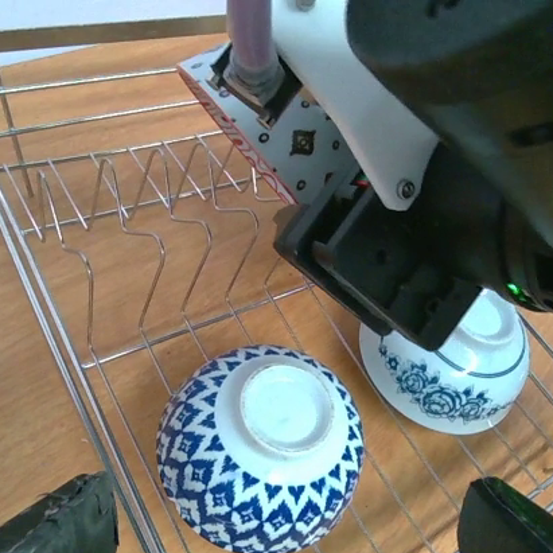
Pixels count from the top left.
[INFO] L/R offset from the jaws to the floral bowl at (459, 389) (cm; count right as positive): 10.0
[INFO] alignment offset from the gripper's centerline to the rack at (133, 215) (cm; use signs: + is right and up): (-12.2, -3.4)
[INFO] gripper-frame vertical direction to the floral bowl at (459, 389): down
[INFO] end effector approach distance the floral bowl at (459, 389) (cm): 19.3
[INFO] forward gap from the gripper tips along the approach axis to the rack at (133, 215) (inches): 12.9
